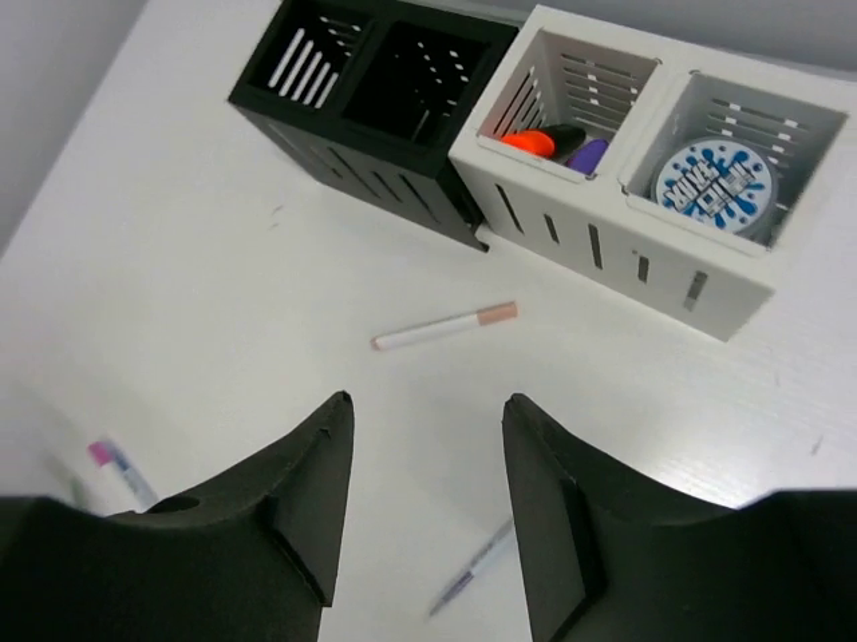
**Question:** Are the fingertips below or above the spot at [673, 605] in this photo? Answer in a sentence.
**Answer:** In the photo, the fingertips are above the spot at [673, 605].

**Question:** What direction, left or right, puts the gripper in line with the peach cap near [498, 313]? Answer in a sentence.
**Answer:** Measured against the claw, the peach cap near [498, 313] lies right.

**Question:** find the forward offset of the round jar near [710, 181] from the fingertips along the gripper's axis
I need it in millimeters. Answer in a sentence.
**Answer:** Depth-wise, along the approach, the round jar near [710, 181] lies in front of the fingers by 170 mm.

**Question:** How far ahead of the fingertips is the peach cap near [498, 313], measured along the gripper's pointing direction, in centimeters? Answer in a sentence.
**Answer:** Along where the gripper points, the separation between its tips and the peach cap near [498, 313] is 19.4 cm.

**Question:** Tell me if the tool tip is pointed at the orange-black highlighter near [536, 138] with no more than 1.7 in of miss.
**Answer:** No.

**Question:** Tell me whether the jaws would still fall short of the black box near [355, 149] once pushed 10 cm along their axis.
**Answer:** Yes.

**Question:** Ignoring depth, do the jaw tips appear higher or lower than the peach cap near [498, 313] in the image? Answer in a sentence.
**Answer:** In the image, the jaw tips appear lower than the peach cap near [498, 313].

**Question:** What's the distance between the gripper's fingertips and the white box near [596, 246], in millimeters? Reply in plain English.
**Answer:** Straight-line range from the fingertips to the white box near [596, 246]: 209 mm.

